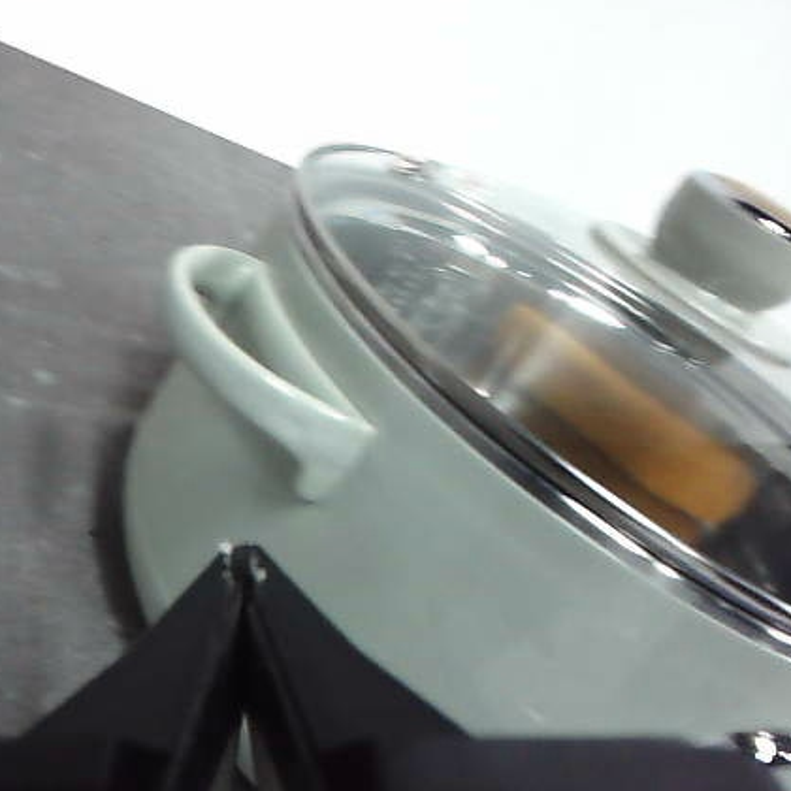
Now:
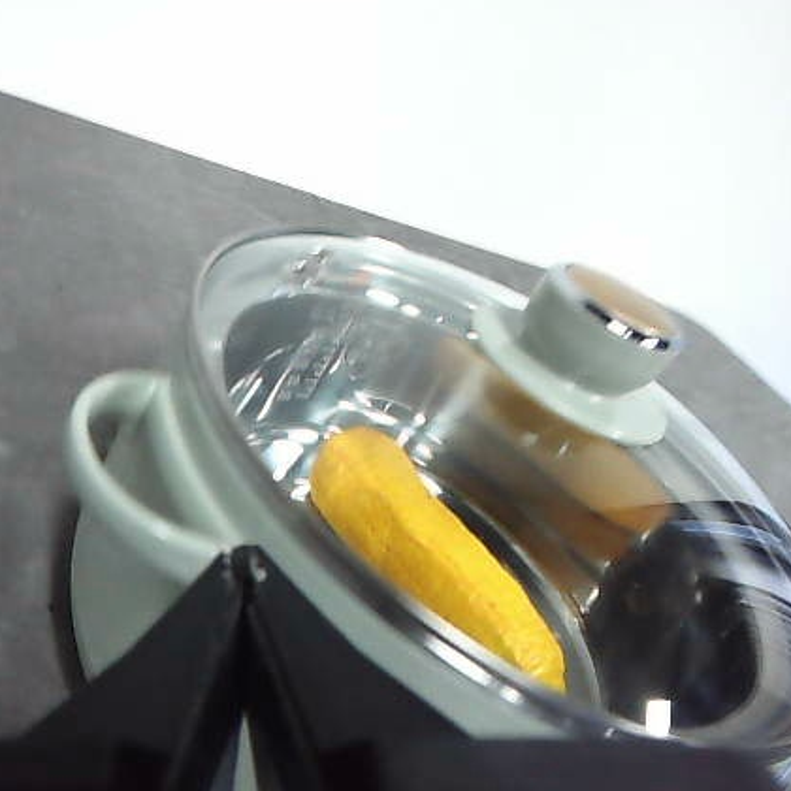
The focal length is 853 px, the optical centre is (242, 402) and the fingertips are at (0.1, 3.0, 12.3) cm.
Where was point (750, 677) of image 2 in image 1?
out of view
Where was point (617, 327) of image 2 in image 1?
[769, 224]
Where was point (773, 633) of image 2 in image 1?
out of view
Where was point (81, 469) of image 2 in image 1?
[190, 320]
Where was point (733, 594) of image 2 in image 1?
out of view
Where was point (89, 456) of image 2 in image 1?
[197, 309]
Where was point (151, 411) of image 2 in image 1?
[248, 291]
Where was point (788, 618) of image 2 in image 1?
out of view
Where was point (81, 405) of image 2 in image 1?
[179, 266]
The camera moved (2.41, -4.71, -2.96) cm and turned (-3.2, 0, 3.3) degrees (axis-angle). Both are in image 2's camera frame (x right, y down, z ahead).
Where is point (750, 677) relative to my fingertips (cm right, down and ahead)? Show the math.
Match in image 1: out of view, so can't triangulate
Depth by eye ~ 27.4 cm
Right of the camera = (x - centre x) * depth / focal length = (750 - 242) * 27.4 / 853 = 16.3 cm
Down from the camera = (y - centre y) * depth / focal length = (677 - 402) * 27.4 / 853 = 8.8 cm
Offset = (right, down, depth) - fingertips = (16.3, 8.8, 27.4) - (0.1, 3.0, 12.3) = (16.2, 5.8, 15.1) cm
If I closed now, would that point be between the fingertips? no
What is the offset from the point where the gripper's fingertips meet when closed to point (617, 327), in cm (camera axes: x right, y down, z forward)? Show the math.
Match in image 1: (769, 224)
Lens distortion: small
Corrected for the turn = (769, 224) rotated by (3.2, 0, -3.3) degrees = (764, 143)
Parallax in y = 143 - 327 = -184 px
Pixels from centre = 143 - 402 = -259 px
Depth = (focal length * move down - pixels from centre * move ahead) / parallax = (853 * (-4.71) - (-259) * (-2.96)) / (-184) = (-4017.63 - 766.64) / (-184) = -4784.27 / (-184) = 26.0 cm
Right of the camera = (x - centre x) * depth / focal length = (617 - 242) * 26.0 / 853 = 11.4 cm
Down from the camera = (y - centre y) * depth / focal length = (327 - 402) * 26.0 / 853 = -2.3 cm
Offset = (right, down, depth) - fingertips = (11.4, -2.3, 26.0) - (0.1, 3.0, 12.3) = (11.3, -5.3, 13.7) cm
If I closed now, would that point be between the fingertips? no
